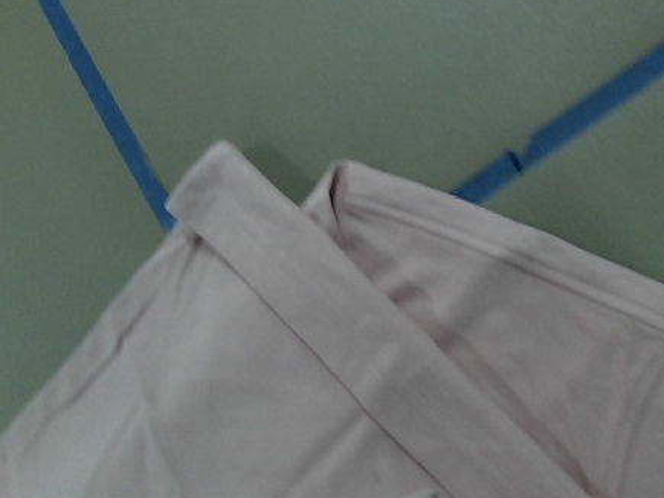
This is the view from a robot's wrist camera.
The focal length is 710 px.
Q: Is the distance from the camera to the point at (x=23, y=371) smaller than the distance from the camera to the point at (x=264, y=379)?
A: no
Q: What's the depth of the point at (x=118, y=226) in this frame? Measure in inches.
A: 12.0
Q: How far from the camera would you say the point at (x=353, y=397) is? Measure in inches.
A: 10.2
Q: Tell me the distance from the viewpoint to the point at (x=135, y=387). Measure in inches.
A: 11.5
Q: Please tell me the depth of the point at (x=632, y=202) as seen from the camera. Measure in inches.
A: 9.4
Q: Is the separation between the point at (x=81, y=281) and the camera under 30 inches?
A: yes
